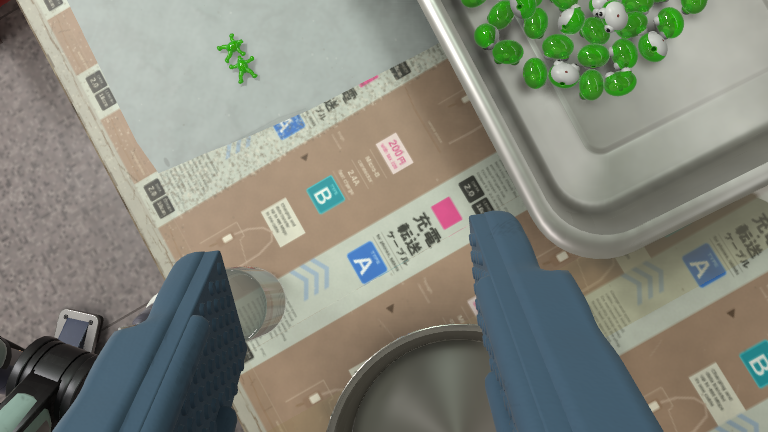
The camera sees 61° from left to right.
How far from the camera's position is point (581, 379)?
3.55 inches

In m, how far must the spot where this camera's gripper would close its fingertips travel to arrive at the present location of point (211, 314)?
0.034

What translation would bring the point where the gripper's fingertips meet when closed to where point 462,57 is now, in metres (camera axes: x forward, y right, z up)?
(0.205, 0.050, 0.103)

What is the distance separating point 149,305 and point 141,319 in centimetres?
1.7

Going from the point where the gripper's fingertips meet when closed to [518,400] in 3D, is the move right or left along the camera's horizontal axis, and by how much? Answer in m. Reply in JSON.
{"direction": "right", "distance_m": 0.026}

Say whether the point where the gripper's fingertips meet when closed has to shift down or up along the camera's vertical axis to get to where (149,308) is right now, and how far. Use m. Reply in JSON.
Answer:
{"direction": "down", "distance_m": 0.020}

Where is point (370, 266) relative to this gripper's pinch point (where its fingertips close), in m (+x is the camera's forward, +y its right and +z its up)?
(0.246, -0.001, -0.015)

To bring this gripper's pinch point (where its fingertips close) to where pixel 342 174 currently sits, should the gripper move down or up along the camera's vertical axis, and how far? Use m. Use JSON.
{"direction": "up", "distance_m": 0.042}

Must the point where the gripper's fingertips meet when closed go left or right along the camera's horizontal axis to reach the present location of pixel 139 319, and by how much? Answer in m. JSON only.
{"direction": "left", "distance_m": 0.085}

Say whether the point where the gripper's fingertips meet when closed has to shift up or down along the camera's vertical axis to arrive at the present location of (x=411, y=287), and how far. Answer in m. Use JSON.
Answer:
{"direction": "down", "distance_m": 0.027}

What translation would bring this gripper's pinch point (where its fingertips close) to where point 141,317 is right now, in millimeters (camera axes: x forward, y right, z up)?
(94, -84, -22)

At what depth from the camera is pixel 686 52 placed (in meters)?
0.391

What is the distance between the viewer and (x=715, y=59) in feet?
1.276

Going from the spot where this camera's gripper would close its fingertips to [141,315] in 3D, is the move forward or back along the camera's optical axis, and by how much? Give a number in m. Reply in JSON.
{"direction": "forward", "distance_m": 0.095}

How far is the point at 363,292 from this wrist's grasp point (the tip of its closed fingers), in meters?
0.247

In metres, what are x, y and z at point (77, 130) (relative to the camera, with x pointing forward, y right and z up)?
(1.178, -0.554, 0.154)

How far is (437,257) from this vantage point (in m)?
0.396

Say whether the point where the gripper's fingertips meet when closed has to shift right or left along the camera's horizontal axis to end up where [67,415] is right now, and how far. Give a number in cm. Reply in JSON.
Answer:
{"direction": "left", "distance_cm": 4.1}
